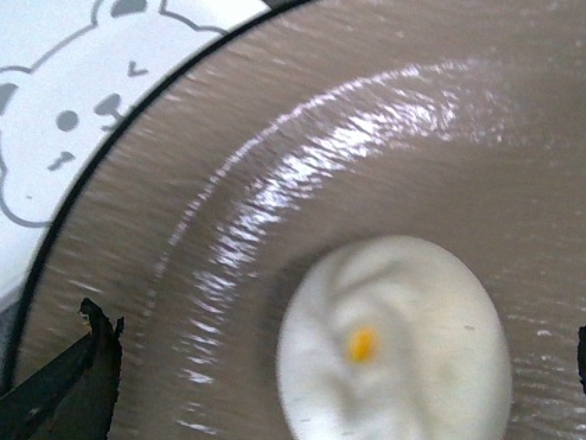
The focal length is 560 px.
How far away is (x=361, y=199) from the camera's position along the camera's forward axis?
0.160 meters

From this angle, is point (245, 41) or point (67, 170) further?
point (67, 170)

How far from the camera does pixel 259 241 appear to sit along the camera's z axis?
6.26 inches

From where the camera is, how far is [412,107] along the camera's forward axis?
16.3 cm

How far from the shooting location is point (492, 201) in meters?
0.153

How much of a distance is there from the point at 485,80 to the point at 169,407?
0.124 m

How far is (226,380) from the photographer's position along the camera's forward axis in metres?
0.145

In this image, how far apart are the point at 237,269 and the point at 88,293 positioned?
0.040 metres

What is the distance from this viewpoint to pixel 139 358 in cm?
14.1

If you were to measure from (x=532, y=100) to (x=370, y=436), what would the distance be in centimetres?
10.3

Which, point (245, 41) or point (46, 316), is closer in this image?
point (46, 316)

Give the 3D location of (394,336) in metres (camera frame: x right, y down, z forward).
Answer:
(0.021, 0.024, 0.117)

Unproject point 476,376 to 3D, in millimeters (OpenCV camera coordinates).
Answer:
(38, 32, 114)

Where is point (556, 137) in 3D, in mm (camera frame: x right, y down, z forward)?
(73, -23, 153)

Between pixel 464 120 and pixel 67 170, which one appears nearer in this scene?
pixel 464 120

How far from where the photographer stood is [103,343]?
0.091m

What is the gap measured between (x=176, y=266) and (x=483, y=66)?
0.103 meters

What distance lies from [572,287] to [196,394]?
0.100 m

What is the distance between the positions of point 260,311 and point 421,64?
0.084 metres

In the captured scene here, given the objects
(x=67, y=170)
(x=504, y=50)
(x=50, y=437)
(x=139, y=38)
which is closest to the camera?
(x=50, y=437)

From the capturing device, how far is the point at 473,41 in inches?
6.21

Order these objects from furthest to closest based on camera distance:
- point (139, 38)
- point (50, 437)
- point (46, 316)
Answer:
point (139, 38) > point (46, 316) > point (50, 437)

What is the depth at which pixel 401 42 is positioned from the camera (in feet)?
0.528
